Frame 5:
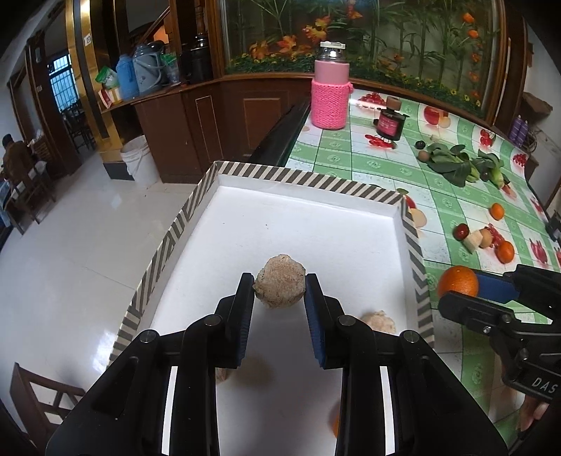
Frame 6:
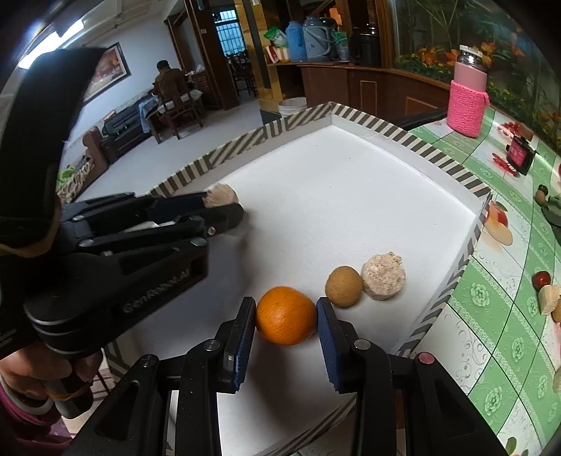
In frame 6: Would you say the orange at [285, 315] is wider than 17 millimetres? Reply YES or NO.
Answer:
YES
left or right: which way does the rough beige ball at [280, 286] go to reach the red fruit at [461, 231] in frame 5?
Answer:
right
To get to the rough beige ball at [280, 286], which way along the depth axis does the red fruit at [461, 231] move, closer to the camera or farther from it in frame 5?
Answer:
closer
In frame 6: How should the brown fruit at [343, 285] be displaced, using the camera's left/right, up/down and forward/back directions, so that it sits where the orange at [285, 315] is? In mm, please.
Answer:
left by 34, then down by 12, then back by 17
